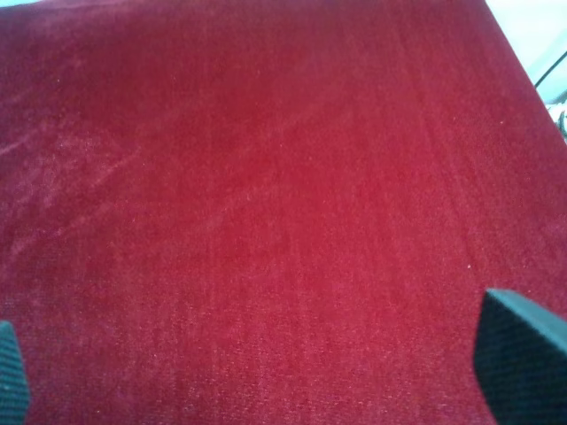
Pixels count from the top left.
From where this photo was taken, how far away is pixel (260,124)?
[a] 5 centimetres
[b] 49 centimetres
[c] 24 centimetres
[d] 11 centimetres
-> b
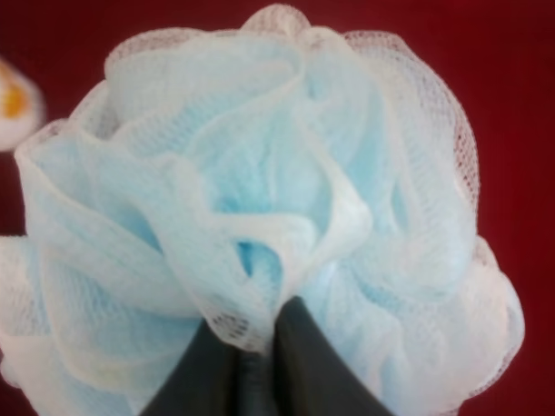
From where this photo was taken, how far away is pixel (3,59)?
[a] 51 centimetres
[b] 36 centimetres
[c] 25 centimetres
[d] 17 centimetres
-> b
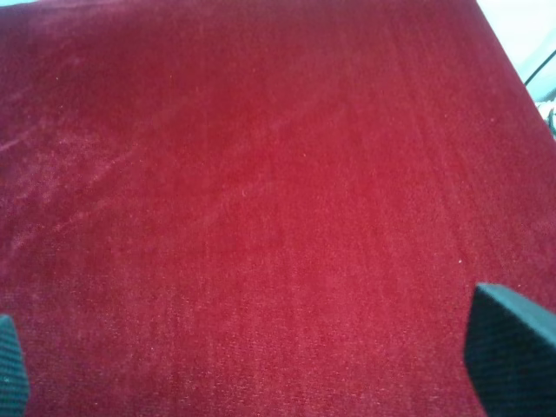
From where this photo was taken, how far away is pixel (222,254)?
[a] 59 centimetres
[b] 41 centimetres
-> b
